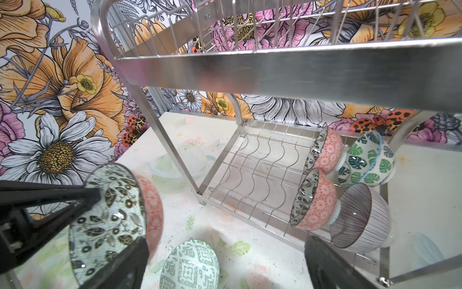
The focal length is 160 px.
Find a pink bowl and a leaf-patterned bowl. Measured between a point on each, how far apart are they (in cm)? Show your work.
Pink bowl: pixel (315, 202), depth: about 26.3 cm
Leaf-patterned bowl: pixel (371, 147), depth: about 35.0 cm
Difference in the image plane: about 19.1 cm
Depth difference = 35.0 - 26.3 = 8.7 cm
Total distance = sqrt(difference in the image plane^2 + depth difference^2) = sqrt(19.1^2 + 8.7^2) = 21.0 cm
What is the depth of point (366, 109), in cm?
45.4
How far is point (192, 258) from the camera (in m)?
0.367
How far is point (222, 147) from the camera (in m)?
0.579
